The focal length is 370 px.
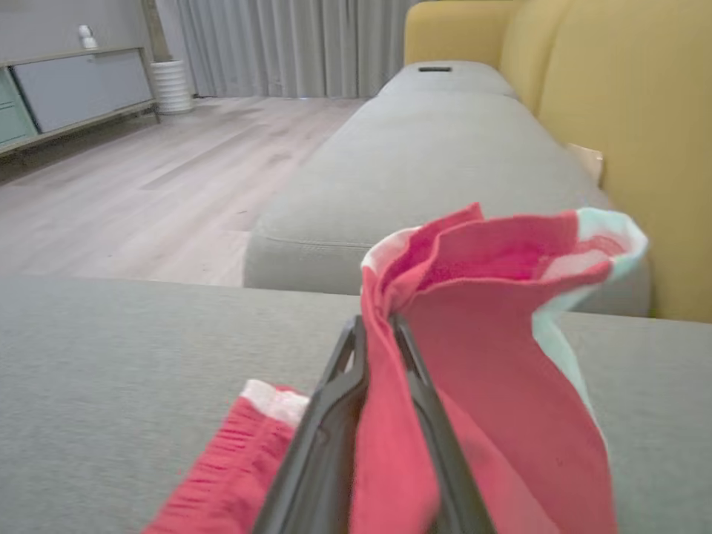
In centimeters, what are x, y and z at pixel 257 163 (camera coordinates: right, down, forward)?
(-49.5, -52.0, 191.4)

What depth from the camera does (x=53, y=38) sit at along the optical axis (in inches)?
93.04

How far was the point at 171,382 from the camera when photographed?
23.5 centimetres

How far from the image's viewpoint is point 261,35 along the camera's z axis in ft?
11.17

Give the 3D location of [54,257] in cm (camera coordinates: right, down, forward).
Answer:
(-96.9, -3.0, 119.6)

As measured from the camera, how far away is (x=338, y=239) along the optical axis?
0.49 m

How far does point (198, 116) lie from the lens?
298.7 cm

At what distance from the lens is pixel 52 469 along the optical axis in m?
0.18

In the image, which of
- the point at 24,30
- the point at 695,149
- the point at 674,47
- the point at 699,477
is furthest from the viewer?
the point at 24,30

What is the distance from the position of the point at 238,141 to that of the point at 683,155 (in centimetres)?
223.0

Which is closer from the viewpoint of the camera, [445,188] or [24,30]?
[445,188]

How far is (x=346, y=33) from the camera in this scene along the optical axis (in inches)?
127.83

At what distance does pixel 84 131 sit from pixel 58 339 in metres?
3.12

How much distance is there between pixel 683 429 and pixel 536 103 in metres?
1.37

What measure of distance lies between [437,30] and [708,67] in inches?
89.25

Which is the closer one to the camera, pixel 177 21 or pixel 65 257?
pixel 65 257

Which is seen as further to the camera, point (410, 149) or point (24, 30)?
point (24, 30)

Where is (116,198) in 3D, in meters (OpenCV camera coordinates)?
(-1.010, -0.288, 1.592)

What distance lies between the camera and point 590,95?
31.89 inches

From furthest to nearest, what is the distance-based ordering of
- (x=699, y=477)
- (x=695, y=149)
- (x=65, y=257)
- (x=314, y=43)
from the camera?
1. (x=314, y=43)
2. (x=65, y=257)
3. (x=695, y=149)
4. (x=699, y=477)

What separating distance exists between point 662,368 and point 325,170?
0.55 meters

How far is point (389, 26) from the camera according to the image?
3.16 m

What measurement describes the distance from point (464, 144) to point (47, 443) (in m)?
0.74
